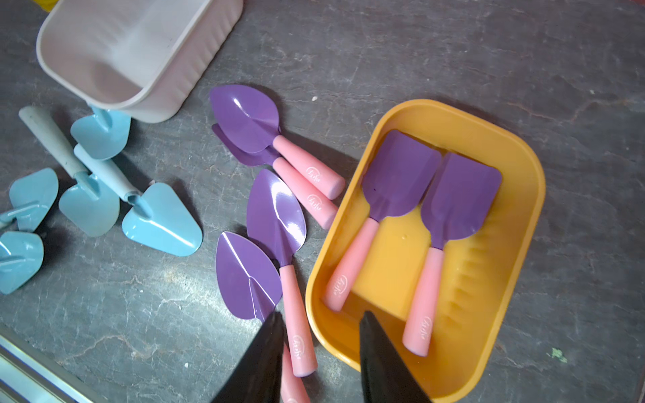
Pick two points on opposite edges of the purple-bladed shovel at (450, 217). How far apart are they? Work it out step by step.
Actual size ≈ 17.4 cm
Edge pixels: (407, 318), (475, 161)
Size in pixels = √((475 - 407)² + (318 - 161)²) = 171 px
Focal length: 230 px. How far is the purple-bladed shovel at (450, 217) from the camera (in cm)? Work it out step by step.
Distance = focal length · actual size / size in pixels = 230 · 17.4 / 171 = 23.4 cm
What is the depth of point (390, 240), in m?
0.27
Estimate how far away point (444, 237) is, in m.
0.25
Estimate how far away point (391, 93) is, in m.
0.30
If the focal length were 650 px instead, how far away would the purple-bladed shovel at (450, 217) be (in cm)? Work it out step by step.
Distance = focal length · actual size / size in pixels = 650 · 17.4 / 171 = 66.1 cm
